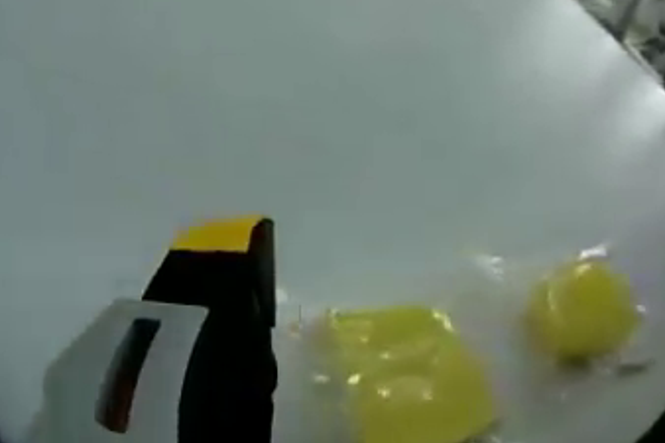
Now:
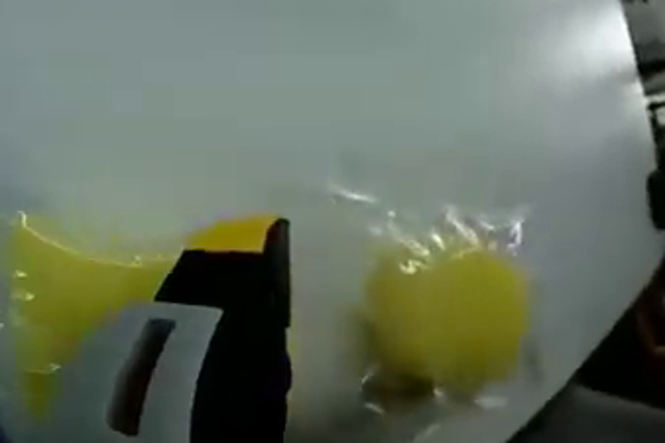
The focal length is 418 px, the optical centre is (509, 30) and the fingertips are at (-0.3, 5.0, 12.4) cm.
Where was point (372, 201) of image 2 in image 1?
[502, 258]
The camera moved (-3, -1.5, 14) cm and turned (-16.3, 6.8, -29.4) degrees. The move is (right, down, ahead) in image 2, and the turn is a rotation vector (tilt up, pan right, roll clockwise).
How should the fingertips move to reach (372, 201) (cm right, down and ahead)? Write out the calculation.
Same point in image 1: (502, 258)
Lens distortion: too large to triangulate
Estimated depth ≈ 17.8 cm
Right of the camera ≈ -6.5 cm
Down from the camera ≈ 8.0 cm
Offset = (right, down, depth) - fingertips = (-6.5, 8.0, 17.8) - (-0.3, 5.0, 12.4) = (-6.2, 3.0, 5.4) cm
Between the fingers? no
